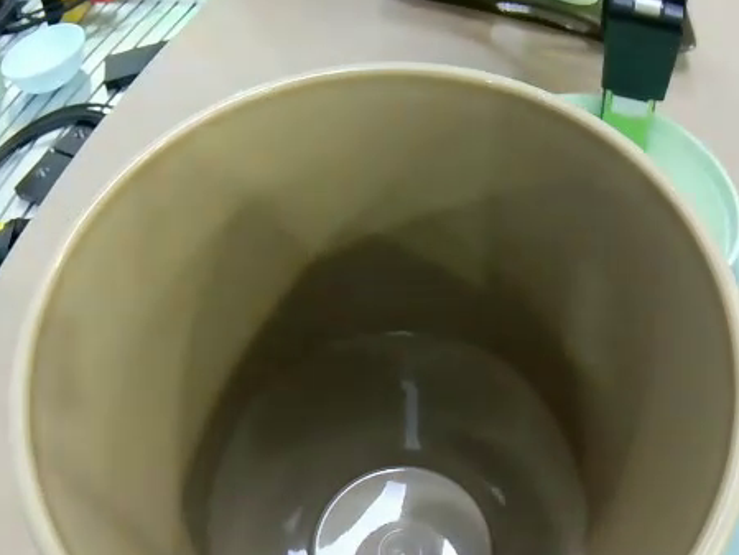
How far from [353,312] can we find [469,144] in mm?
55

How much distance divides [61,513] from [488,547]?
0.107 meters

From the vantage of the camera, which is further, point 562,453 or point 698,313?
point 562,453

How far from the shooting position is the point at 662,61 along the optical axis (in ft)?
0.643

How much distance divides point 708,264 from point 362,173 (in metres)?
0.069

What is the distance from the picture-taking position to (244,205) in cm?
11.6

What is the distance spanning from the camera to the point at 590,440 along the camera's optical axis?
4.88 inches

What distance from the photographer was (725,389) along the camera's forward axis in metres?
0.074

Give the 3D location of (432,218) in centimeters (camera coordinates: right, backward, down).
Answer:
(1.3, -12.8, -1.3)

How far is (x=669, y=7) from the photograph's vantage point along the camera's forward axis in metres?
0.180

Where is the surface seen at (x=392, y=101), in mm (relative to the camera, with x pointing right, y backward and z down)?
(4, -110, -33)

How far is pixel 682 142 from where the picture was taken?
0.240 metres

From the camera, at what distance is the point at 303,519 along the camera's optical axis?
14.3 cm

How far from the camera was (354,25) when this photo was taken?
1.553 feet

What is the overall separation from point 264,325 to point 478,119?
6.6 cm

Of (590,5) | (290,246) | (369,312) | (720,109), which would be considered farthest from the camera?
(590,5)

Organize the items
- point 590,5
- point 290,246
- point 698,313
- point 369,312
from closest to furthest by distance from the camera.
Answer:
1. point 698,313
2. point 290,246
3. point 369,312
4. point 590,5

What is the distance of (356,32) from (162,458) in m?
0.428

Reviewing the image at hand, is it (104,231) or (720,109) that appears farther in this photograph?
(720,109)

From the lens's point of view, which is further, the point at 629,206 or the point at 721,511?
the point at 629,206

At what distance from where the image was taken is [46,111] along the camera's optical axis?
2.079ft

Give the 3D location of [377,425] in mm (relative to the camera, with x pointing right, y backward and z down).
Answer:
(2, -153, 39)

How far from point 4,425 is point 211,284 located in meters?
0.235
